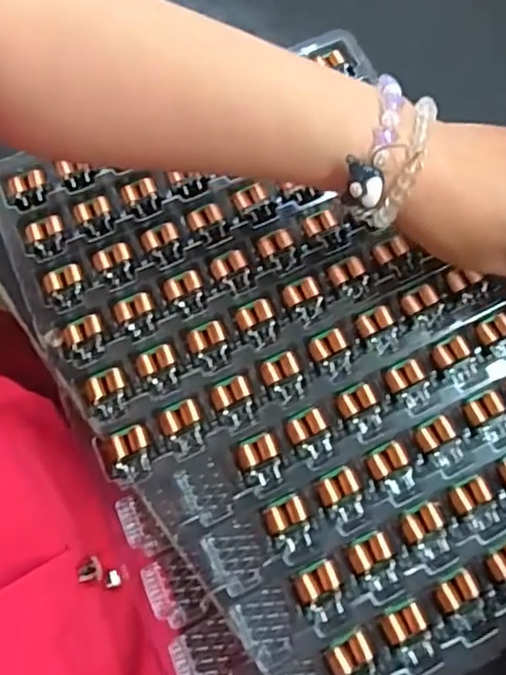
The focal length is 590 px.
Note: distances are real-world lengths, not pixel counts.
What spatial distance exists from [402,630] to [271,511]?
78mm

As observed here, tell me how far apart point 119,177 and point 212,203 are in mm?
55

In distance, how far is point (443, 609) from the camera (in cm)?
27.7

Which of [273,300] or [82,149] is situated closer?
[82,149]

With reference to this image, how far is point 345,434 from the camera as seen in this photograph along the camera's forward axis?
0.296 metres

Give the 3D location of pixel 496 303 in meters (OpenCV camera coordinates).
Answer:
(0.130, -0.018, 0.305)

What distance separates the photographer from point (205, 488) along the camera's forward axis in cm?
30.7

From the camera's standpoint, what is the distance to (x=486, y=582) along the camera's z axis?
10.97 inches

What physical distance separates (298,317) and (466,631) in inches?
6.44

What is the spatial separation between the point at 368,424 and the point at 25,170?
240 mm

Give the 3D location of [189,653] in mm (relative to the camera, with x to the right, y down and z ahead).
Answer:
(-28, 143, 290)

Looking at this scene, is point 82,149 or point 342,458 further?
point 342,458

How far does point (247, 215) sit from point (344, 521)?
0.167 m

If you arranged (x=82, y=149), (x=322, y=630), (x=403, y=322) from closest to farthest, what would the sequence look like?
(x=82, y=149) → (x=322, y=630) → (x=403, y=322)

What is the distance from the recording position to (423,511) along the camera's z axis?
0.289 meters

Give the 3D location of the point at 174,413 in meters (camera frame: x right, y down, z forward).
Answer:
(-0.039, 0.037, 0.307)

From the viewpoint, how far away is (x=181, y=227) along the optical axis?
33.1cm

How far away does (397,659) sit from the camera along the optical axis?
0.901 feet

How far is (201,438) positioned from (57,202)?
15.6 cm

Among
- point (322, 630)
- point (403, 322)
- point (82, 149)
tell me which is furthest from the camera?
point (403, 322)

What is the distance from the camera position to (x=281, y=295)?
1.041 feet

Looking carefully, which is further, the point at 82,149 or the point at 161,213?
the point at 161,213

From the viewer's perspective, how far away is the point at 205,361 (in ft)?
1.015
